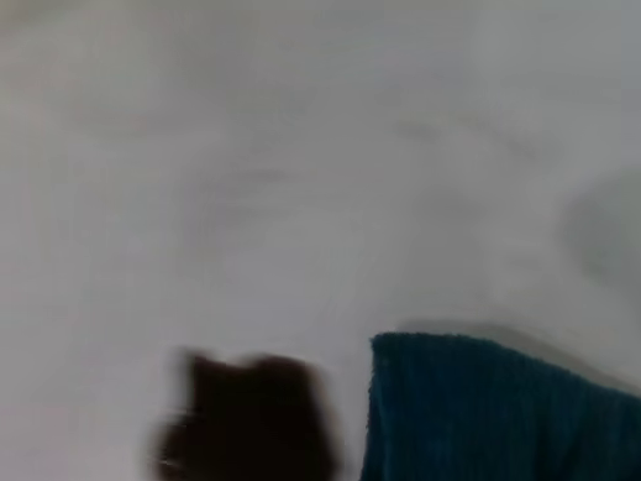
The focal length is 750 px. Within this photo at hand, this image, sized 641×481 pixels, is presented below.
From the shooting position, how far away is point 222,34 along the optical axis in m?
0.256

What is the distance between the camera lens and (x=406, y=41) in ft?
0.831

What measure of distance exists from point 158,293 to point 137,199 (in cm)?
3.3

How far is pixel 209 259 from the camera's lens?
249mm

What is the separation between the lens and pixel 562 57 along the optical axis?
244 millimetres

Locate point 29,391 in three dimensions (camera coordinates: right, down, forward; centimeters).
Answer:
(-9.7, 5.0, 25.0)

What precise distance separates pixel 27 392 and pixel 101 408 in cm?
2.6

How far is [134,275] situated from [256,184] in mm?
51

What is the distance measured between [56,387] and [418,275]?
4.91 inches

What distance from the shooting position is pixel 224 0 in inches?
10.08

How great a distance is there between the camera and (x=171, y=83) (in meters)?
0.255

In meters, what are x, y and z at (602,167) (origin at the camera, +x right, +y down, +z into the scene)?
(0.089, -0.023, 0.238)

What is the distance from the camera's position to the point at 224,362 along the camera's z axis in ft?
0.799

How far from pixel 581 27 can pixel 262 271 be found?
0.428ft

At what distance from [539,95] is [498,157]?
2.4cm

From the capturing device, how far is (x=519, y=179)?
24.2 cm

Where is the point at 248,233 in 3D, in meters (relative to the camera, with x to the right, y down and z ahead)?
(-0.024, -0.002, 0.249)

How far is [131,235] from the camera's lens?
25.3cm
